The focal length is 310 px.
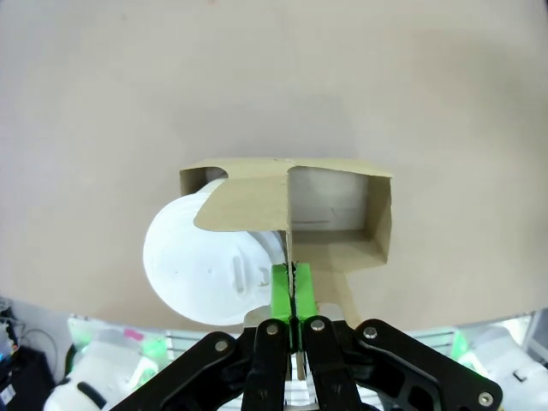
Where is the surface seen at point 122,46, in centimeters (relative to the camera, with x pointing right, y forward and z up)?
(-20.4, 34.4, 22.1)

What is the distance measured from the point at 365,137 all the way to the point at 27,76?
0.518m

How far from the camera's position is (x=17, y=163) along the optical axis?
367 millimetres

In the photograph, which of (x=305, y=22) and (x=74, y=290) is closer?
(x=305, y=22)

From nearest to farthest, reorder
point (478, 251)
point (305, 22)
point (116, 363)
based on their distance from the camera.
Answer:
1. point (305, 22)
2. point (478, 251)
3. point (116, 363)

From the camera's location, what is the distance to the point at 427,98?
350 millimetres

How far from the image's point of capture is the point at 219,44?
0.345m

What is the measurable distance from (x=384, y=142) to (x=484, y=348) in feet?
1.738

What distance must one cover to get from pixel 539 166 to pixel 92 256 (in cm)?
69.1

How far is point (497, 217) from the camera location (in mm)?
370

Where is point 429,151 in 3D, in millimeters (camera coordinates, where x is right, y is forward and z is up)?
(199, 360, 75)

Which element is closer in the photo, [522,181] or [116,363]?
[522,181]

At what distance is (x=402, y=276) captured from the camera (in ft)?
1.260

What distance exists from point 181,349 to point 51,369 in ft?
5.548

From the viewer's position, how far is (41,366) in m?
1.366

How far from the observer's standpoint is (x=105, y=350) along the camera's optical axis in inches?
19.68

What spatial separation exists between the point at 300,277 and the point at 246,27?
13.00 inches

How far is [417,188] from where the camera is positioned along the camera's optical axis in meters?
0.367

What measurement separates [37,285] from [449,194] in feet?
2.099

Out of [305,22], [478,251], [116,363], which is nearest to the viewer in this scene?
[305,22]

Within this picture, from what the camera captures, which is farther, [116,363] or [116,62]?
[116,363]

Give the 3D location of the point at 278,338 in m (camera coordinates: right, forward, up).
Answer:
(0.002, 0.100, -0.044)

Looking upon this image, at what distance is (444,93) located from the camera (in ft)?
1.142
